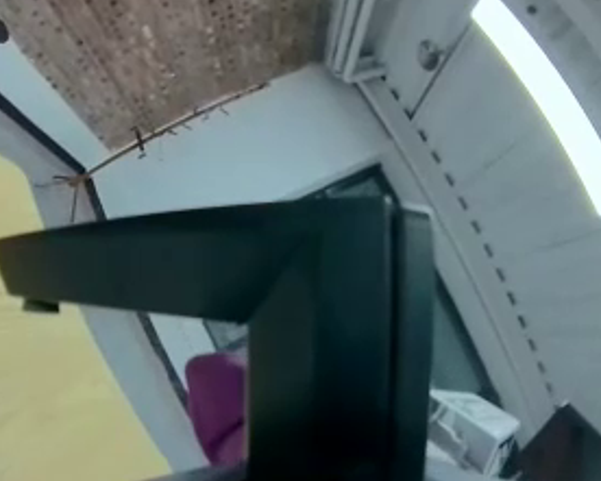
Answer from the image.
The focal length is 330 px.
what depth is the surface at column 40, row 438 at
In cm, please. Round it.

24 cm

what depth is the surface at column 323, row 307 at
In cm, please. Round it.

7 cm

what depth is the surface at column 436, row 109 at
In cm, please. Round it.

236 cm

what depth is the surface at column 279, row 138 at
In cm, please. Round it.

271 cm

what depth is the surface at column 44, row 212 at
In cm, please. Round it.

171 cm

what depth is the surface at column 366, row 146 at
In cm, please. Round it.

277 cm

